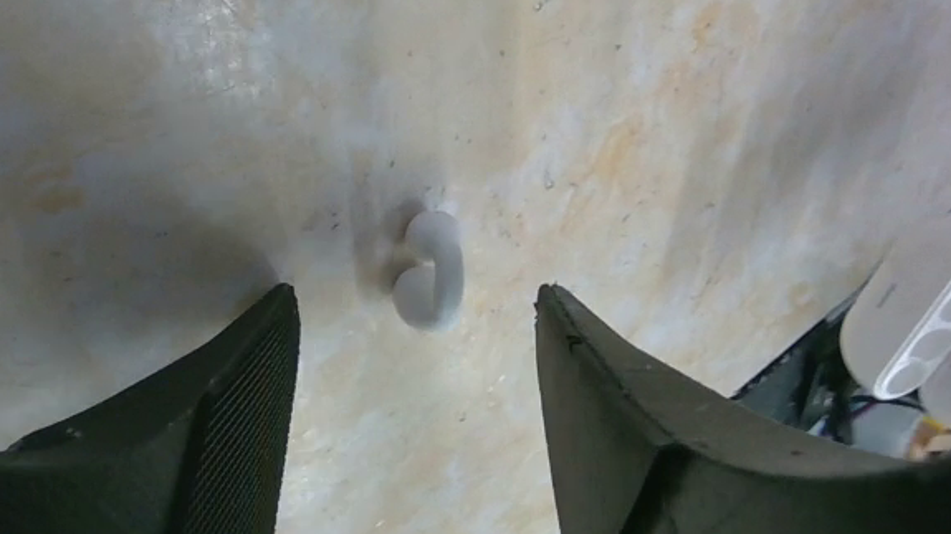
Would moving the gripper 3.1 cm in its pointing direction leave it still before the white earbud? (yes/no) no
